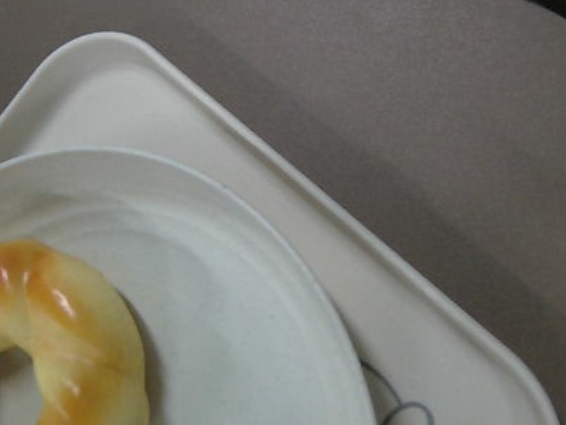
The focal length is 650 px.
* **farther target (point 0,114, point 456,180):** point 0,114
* **point 396,34 ↔ point 115,288 distance:** 13 cm
* **point 142,173–point 65,227 distance:** 4 cm
* **point-to-point distance point 456,180–point 0,114:** 18 cm
